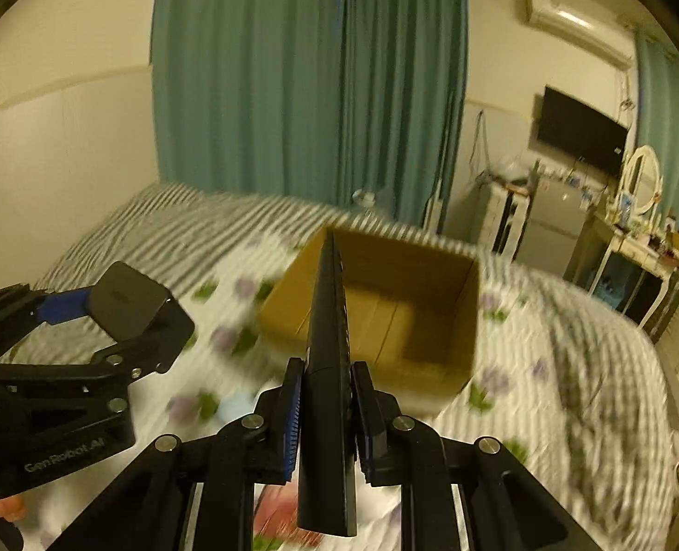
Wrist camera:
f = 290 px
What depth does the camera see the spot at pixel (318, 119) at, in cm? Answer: 175.5 cm
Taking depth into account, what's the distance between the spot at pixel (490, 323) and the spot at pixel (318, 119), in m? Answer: 1.823 m
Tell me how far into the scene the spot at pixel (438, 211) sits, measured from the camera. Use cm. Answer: 209.9 cm
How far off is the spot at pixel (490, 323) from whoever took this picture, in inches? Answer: 15.4 in
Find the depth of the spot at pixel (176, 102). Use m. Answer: 0.802 m
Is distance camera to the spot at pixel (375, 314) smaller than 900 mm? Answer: yes
